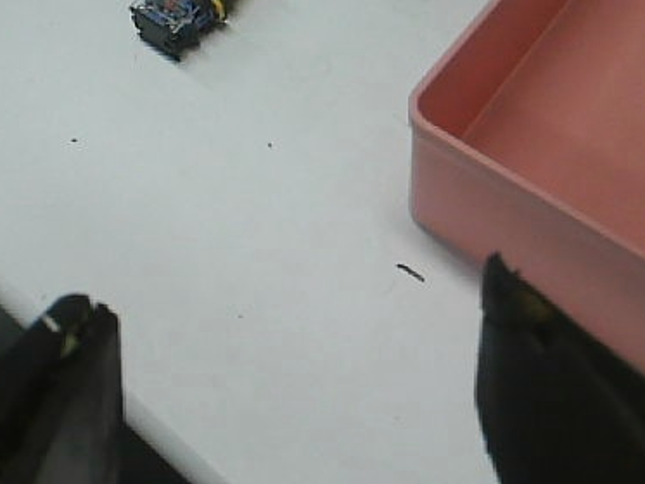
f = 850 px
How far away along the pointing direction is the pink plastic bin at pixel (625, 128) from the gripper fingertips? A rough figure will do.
13 inches along the approach axis.
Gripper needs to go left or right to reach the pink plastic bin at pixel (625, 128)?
That's right.
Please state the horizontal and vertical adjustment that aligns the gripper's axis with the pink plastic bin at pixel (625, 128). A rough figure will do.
The gripper should go 7 inches right and 4 inches down.
